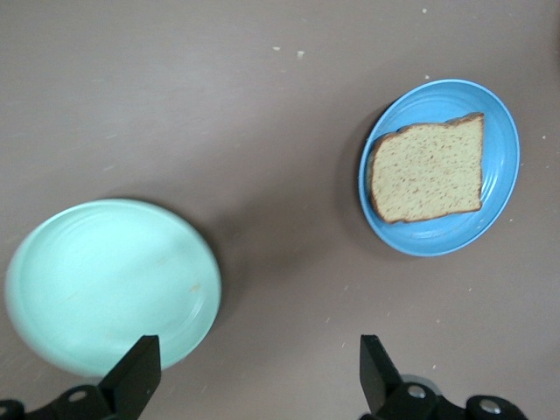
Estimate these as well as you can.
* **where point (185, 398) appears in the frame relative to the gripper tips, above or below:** Below.
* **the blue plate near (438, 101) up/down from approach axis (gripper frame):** Up by 0.168 meters.
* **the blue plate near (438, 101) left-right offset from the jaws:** Right by 0.183 meters.
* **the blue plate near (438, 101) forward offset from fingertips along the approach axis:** 0.226 meters.
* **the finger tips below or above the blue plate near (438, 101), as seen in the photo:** Below.
